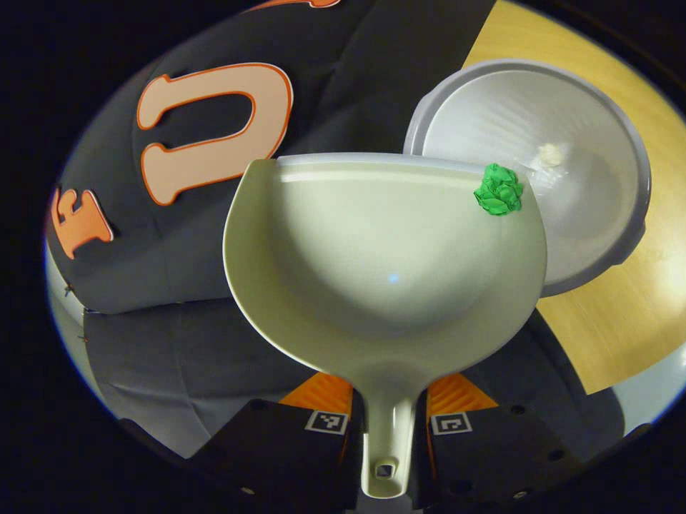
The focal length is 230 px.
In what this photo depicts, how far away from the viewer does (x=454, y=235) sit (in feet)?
0.449

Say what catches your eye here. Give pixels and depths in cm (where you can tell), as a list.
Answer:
- small white scrap (551, 153)
- green crumpled wad (499, 191)
- garbage bin (617, 236)
- dustpan (384, 279): 14.5 cm
- wooden desktop (667, 286)

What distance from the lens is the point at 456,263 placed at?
0.136 m

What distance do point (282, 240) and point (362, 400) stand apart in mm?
120

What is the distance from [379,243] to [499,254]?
8.4 centimetres

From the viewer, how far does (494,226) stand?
0.430ft

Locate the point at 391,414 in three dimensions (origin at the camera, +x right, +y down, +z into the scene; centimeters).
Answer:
(1.8, 8.6, 8.3)

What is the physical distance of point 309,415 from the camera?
0.066m

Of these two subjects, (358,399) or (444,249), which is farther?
(444,249)

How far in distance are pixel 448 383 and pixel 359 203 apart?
13.1cm

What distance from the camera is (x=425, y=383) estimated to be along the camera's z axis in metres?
0.090

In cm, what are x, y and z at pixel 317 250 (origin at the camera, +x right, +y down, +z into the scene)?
(-1.7, -0.5, 15.2)

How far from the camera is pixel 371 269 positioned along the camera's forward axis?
146 millimetres

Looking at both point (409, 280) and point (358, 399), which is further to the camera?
point (409, 280)

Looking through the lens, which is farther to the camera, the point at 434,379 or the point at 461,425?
the point at 434,379

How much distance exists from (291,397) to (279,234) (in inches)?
4.52

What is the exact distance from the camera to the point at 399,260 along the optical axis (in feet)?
0.471

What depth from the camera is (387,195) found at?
140 mm
